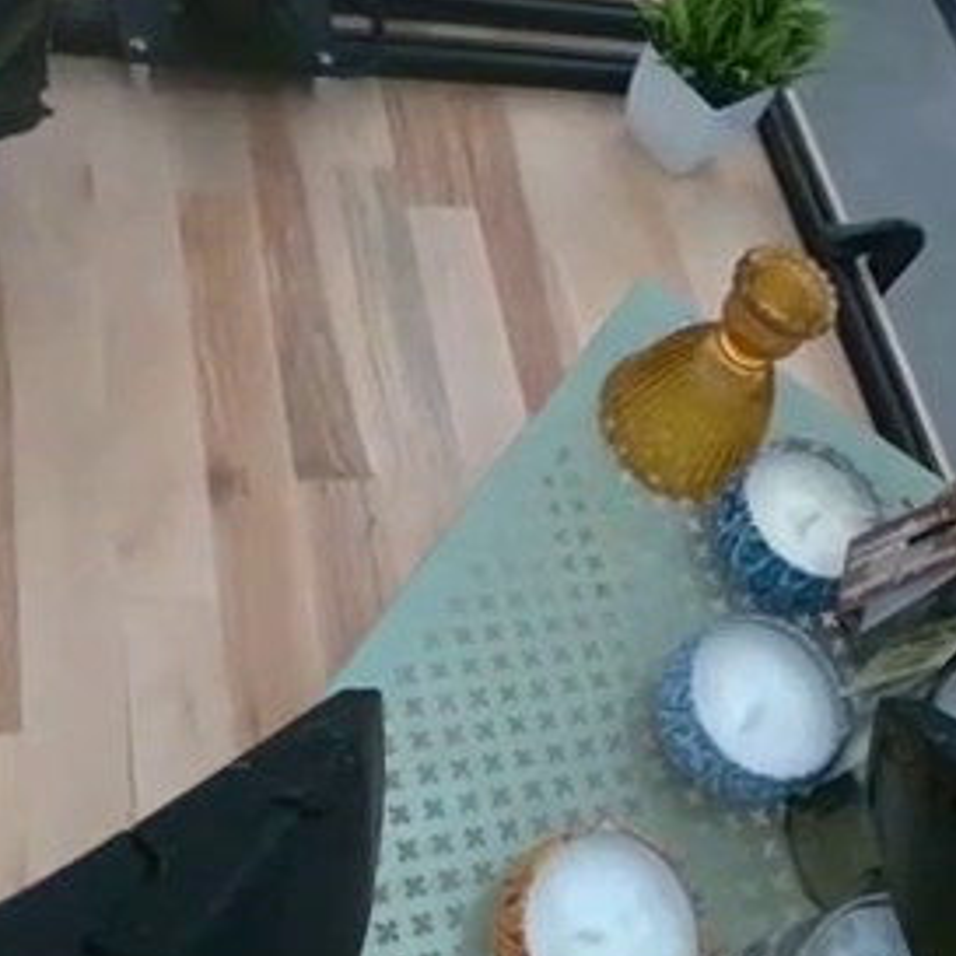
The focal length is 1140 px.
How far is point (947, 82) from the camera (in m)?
2.47
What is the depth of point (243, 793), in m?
0.08
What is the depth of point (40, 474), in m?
0.53
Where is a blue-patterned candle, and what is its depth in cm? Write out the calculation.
Pixel: (751, 716)
Edges: (684, 646), (818, 779)
Apparent size = √((818 - 684)² + (779 - 646)²) = 189 px
Real size ≈ 6.1 cm
Depth = focal length · real size / apparent size = 1140 · 6.1 / 189 = 36.8 cm
